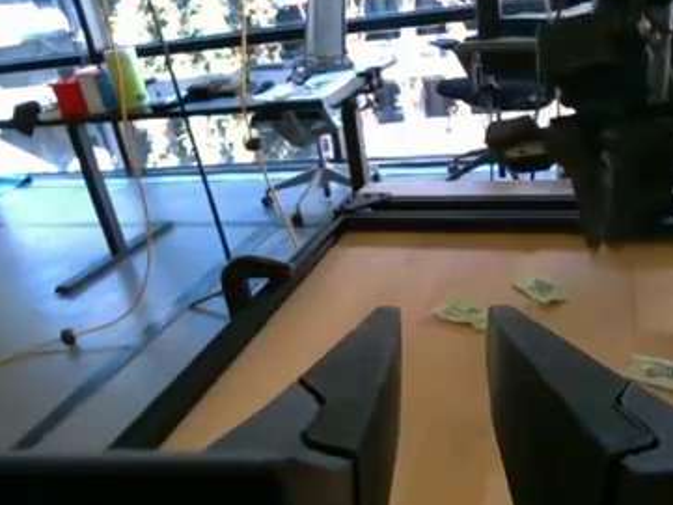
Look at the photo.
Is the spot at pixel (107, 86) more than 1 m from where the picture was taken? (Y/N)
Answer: Y.
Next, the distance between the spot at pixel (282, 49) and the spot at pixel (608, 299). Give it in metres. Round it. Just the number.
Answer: 3.2
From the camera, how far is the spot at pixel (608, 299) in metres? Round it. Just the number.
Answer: 0.5
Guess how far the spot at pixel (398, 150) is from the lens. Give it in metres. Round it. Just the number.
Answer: 3.4
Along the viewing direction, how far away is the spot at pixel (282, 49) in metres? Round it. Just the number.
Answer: 3.5
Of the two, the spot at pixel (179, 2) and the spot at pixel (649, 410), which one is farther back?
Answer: spot at pixel (179, 2)
